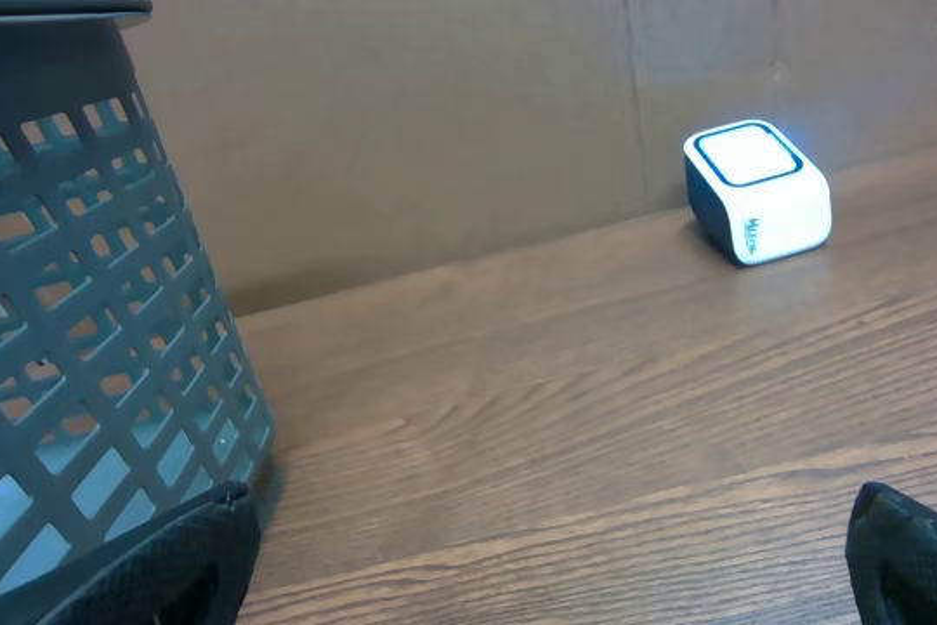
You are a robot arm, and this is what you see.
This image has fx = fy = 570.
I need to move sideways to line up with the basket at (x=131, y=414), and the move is 16.7 cm to the left.
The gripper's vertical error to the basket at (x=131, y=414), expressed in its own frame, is 6.4 cm down.
